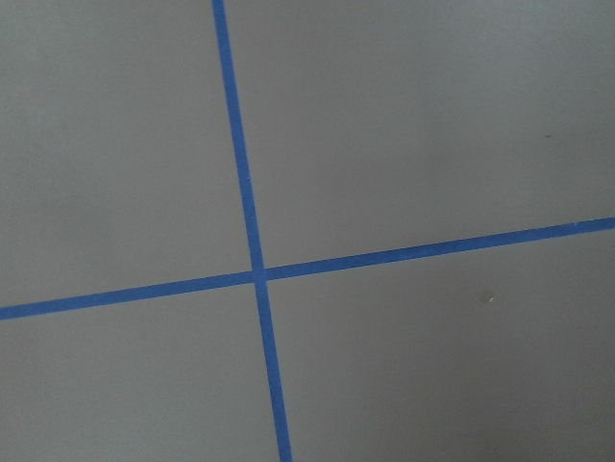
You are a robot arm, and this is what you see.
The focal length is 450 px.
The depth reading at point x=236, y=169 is 37.0 cm.
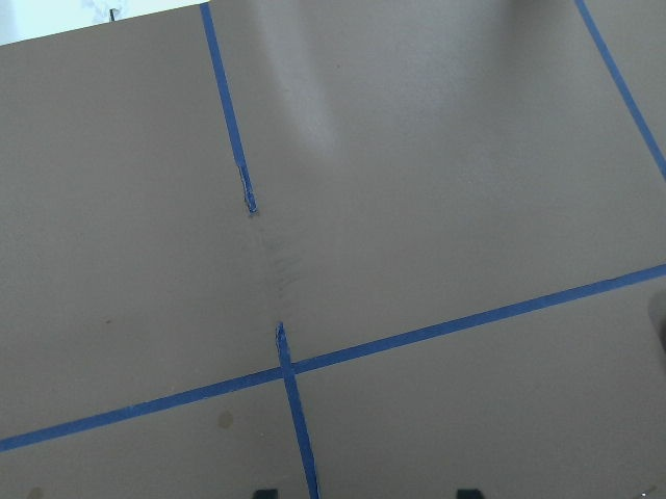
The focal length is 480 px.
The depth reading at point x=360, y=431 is 40.3 cm.
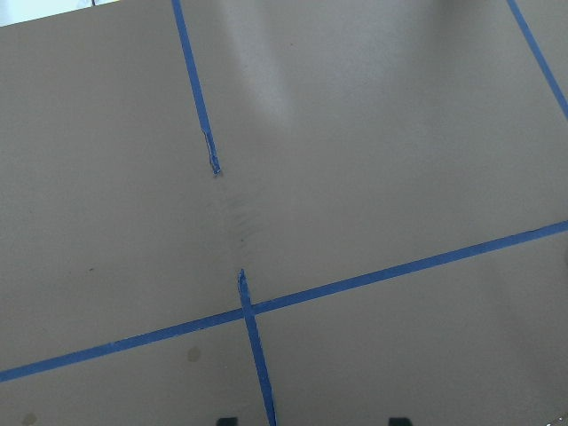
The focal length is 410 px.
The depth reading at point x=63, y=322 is 40.4 cm.
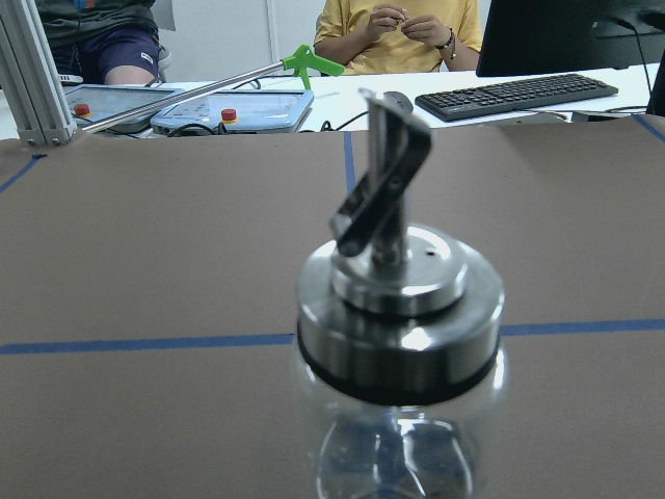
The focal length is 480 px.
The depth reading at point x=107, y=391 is 30.1 cm.
